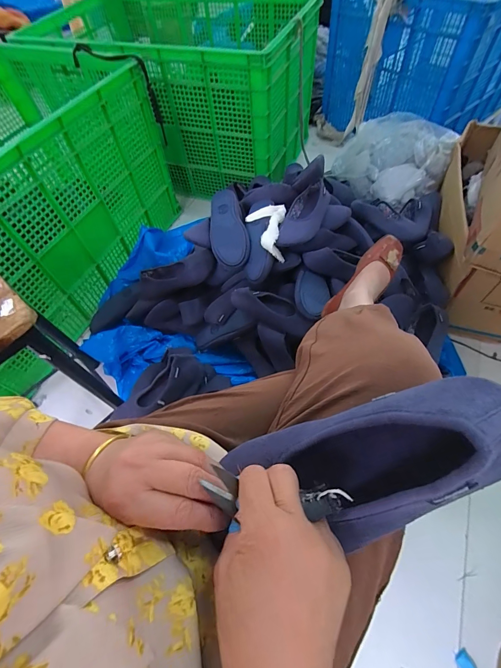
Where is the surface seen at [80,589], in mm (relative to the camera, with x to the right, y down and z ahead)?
(-87, 130, 156)

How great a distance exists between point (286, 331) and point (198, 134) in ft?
3.034

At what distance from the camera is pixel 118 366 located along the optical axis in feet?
3.002

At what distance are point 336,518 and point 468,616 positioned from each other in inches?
28.34

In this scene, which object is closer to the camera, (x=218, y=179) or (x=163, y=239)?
(x=163, y=239)

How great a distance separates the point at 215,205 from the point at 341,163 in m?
0.811

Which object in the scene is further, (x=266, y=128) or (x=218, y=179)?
(x=218, y=179)

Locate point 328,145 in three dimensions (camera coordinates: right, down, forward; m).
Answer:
(0.417, -1.016, 1.650)

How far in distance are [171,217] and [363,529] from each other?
1.396 metres

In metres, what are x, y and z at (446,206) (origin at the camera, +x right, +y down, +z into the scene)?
(0.677, -0.438, 1.058)

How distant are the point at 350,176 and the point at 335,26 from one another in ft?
2.714

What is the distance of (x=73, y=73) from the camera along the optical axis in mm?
1135

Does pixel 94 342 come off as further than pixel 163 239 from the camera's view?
No

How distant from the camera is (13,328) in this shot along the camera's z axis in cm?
44.8

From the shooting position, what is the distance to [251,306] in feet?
2.700

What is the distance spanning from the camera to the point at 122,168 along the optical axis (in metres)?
1.033

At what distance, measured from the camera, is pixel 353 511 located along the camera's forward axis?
0.717 ft

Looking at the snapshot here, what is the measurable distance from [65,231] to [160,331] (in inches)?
15.75

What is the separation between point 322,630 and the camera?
0.562 ft

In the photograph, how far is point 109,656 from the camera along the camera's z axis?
144mm

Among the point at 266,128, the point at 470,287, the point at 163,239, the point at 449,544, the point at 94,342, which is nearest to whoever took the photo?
the point at 449,544

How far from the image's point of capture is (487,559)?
26.93 inches

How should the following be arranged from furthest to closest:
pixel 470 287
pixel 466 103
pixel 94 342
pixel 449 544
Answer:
pixel 466 103, pixel 94 342, pixel 470 287, pixel 449 544
